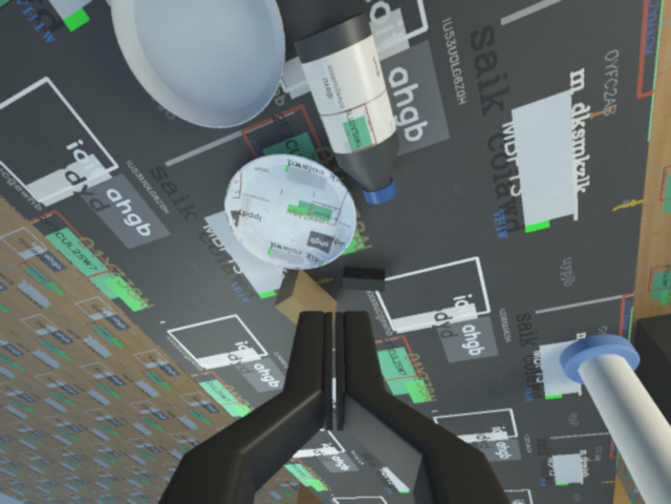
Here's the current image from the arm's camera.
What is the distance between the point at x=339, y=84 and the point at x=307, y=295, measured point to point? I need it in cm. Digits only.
24.9
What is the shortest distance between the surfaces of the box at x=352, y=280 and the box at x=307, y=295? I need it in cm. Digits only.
3.4
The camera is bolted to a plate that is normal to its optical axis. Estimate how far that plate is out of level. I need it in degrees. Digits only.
37
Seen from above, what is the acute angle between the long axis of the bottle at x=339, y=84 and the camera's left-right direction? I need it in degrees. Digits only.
70
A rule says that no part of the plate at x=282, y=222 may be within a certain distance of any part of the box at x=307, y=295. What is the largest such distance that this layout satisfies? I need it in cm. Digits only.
1.1
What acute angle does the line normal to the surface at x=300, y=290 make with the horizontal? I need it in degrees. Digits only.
0
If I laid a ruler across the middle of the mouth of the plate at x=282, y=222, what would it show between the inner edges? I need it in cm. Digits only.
14.2
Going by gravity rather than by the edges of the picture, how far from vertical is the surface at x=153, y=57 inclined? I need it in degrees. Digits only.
90
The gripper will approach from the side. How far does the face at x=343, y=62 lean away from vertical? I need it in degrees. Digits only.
78
